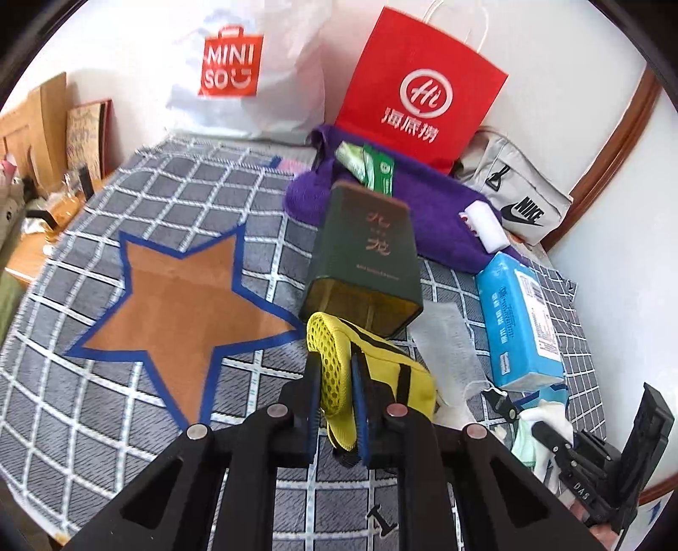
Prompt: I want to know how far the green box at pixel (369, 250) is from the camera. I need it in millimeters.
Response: roughly 180 mm

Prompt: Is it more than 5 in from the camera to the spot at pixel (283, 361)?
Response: yes

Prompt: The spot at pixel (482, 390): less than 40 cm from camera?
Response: yes

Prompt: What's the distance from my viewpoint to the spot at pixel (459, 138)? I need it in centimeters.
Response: roughly 35.3 cm

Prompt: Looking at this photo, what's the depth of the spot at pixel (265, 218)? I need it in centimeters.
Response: roughly 24.7 cm

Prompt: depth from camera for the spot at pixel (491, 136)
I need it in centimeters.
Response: roughly 35.8 cm

